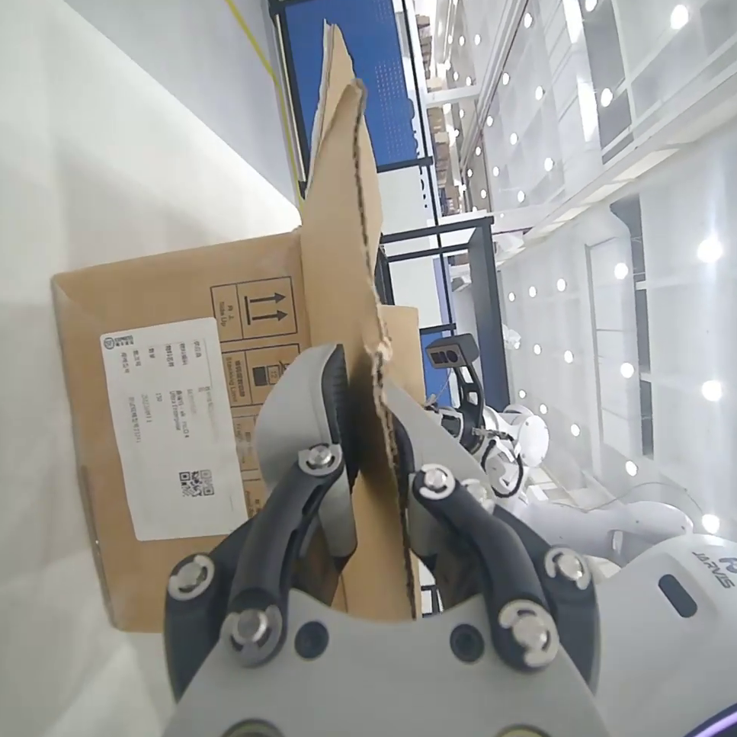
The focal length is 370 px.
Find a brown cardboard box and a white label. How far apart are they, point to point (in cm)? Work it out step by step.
Brown cardboard box: pixel (179, 342), depth ≈ 20.9 cm
White label: pixel (165, 378), depth ≈ 21.1 cm
Difference across the image ≈ 2.3 cm
Depth difference = 21.1 − 20.9 = 0.2 cm
Straight-line distance = √(difference across the image² + depth difference²) = √(2.3² + 0.2²) = 2.3 cm
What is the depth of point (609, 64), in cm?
409.3
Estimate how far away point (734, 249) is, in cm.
391.1
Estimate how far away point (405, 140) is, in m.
2.924
